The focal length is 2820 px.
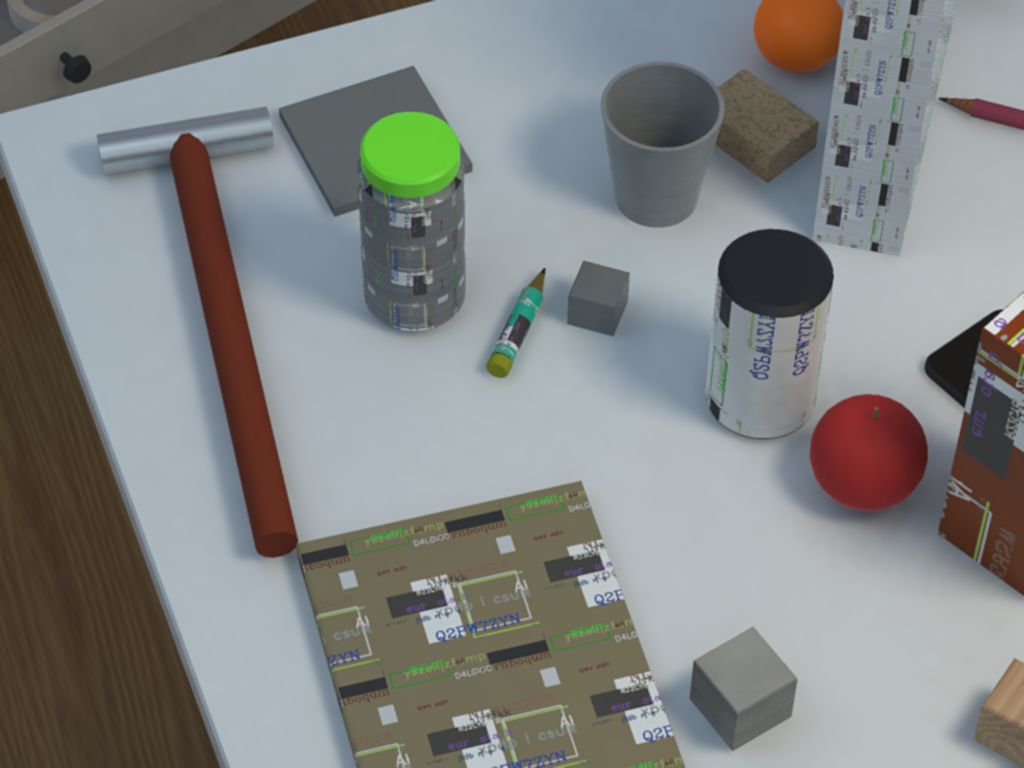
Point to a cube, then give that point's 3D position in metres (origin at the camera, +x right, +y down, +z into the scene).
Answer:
(598, 298), at (0.052, -0.052, 1.704)

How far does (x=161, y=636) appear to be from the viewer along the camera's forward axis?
253.8 cm

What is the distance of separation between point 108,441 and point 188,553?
0.097 metres

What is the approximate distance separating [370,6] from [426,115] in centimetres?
141.6

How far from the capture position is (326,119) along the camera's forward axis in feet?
5.984

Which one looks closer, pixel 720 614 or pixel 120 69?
pixel 720 614

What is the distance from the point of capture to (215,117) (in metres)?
1.800

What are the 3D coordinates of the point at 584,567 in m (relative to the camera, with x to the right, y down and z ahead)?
(0.041, 0.104, 1.602)

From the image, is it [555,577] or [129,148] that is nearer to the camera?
[555,577]

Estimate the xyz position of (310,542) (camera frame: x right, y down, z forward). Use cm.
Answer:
(-11.5, 9.1, 161.2)

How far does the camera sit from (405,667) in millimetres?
1560

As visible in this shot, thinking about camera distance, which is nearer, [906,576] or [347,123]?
[906,576]

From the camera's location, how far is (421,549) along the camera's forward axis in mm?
1609

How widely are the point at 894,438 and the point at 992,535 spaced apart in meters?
0.078

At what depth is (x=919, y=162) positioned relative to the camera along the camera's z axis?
1.772m

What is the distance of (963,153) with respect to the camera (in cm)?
182.1

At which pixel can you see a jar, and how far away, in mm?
[412,221], 1639 mm

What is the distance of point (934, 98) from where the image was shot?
181.8 cm

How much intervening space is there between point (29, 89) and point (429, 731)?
125.0cm
